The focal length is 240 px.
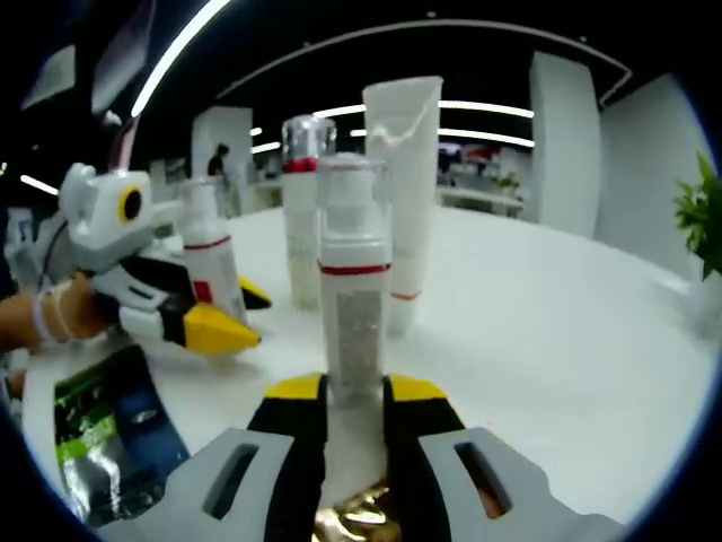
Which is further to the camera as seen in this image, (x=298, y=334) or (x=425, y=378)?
(x=298, y=334)

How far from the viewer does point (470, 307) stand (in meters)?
0.214

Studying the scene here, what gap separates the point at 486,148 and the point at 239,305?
5539mm

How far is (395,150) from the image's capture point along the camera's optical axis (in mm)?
136

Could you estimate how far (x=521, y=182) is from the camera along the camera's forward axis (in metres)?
4.003

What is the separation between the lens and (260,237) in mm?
453

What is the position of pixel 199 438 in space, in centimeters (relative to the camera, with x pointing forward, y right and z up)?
(8.4, -8.5, -9.1)

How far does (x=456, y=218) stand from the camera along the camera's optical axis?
68.2 centimetres

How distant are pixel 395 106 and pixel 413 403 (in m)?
0.163

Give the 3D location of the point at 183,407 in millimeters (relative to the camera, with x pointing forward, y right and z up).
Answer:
(101, -107, -84)

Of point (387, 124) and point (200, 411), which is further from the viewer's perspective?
point (387, 124)

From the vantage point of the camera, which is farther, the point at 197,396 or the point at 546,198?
the point at 546,198

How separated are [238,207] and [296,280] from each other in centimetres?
366.9

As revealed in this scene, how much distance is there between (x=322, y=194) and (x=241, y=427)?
123 millimetres

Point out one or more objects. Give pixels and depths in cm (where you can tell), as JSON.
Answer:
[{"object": "dark sachet", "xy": [107, 435]}, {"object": "gold sachet", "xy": [355, 519]}, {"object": "red-collared bottle", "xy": [302, 209], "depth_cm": 18.0}, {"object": "white tube", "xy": [403, 192], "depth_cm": 14.2}]

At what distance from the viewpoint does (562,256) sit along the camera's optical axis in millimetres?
375

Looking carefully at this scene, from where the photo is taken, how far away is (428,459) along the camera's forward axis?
0.046m

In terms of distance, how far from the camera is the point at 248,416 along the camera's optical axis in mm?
107
